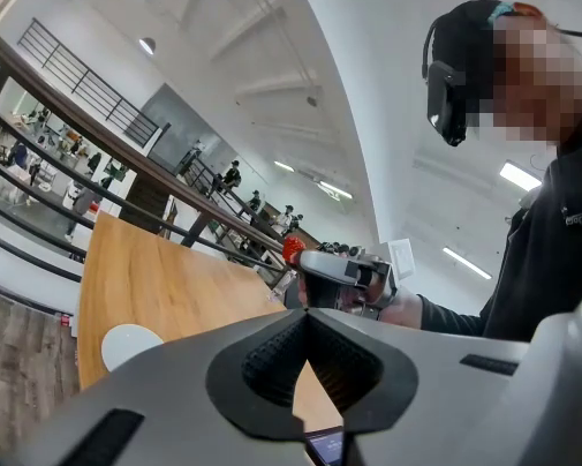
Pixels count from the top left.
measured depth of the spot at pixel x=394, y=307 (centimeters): 24
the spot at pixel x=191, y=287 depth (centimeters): 58
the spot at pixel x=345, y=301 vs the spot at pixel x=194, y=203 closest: spot at pixel x=345, y=301
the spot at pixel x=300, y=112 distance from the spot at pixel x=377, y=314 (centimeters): 392
